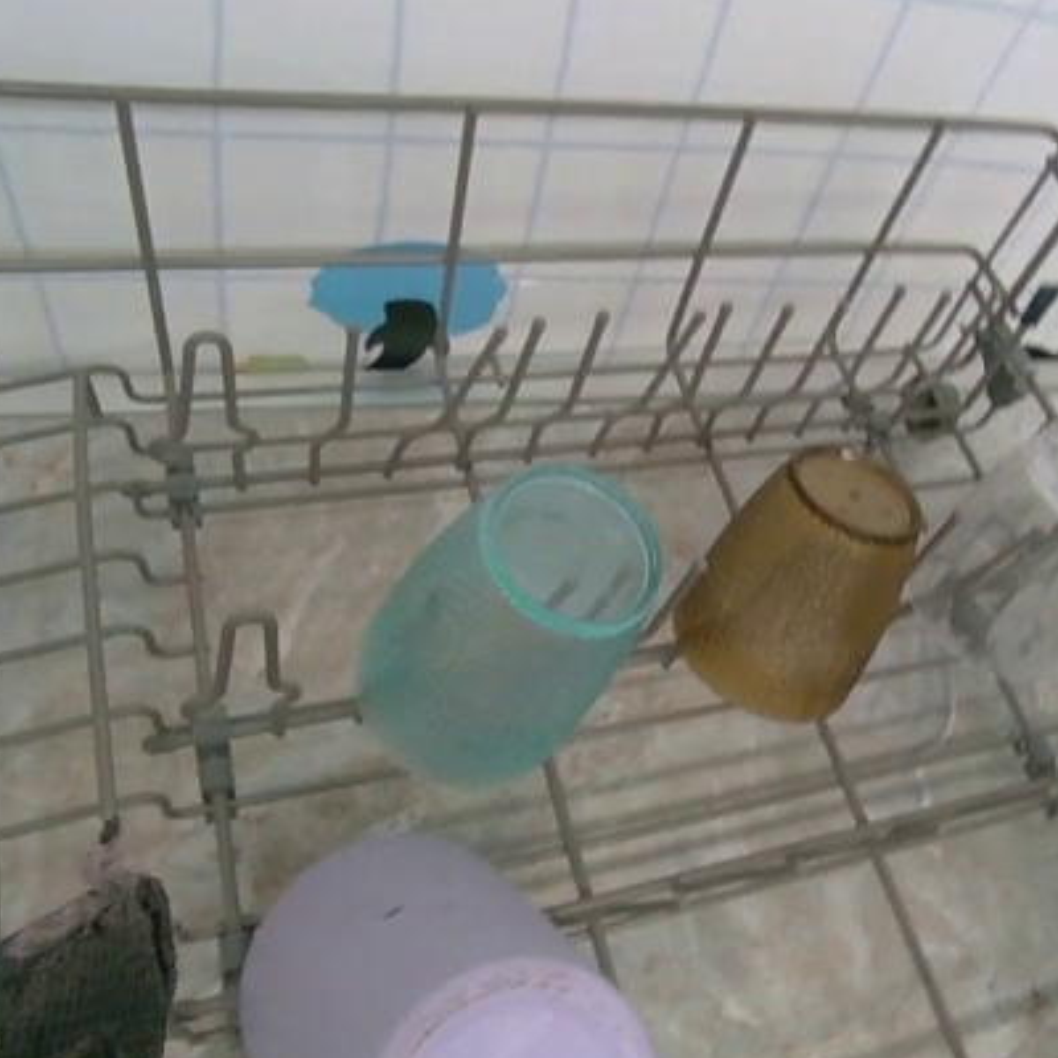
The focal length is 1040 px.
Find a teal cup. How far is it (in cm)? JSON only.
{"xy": [514, 625], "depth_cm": 27.3}
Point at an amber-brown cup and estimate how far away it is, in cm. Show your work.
Location: (805, 580)
Edges: (725, 701), (882, 466)
Apparent size = √((882 − 725)² + (701 − 466)²) = 283 px
Actual size ≈ 9.9 cm
Depth = focal length × actual size ÷ apparent size = 1040 × 9.9 ÷ 283 = 36.4 cm
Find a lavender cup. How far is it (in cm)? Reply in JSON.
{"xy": [435, 1017], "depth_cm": 19.0}
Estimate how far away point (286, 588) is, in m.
0.42
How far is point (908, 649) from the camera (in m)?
0.45
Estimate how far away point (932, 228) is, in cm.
54.1
